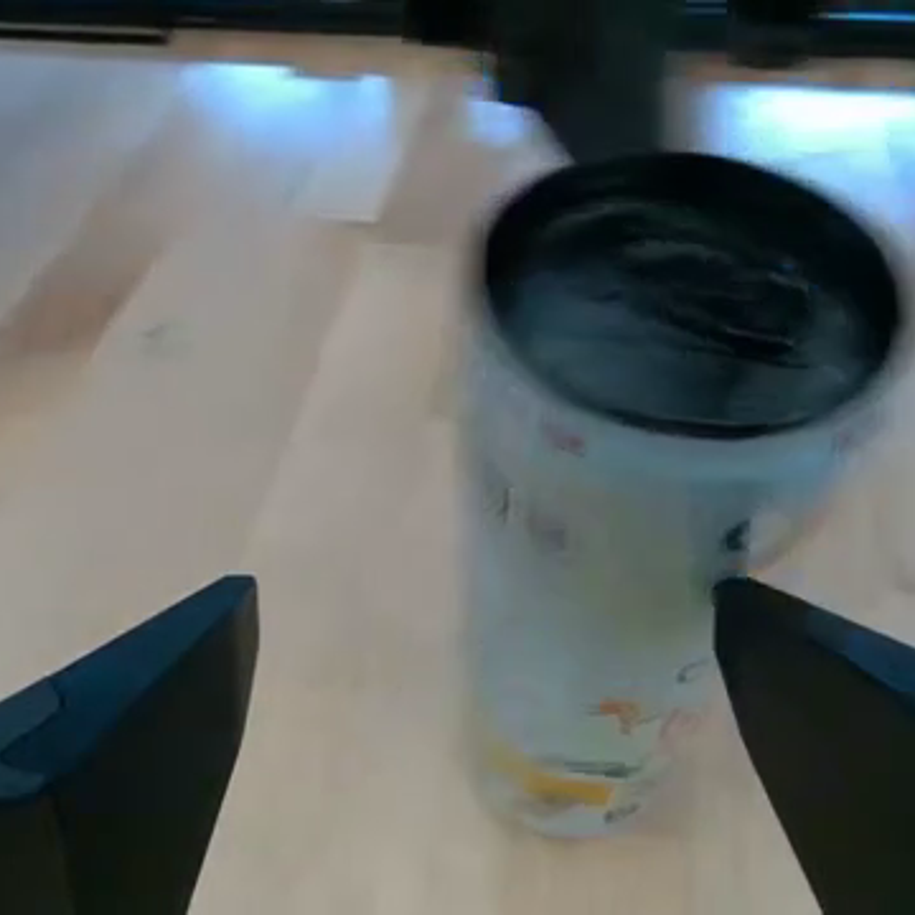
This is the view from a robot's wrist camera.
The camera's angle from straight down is 40 degrees.
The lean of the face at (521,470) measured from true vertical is 5 degrees.
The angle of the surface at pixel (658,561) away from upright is 3 degrees.
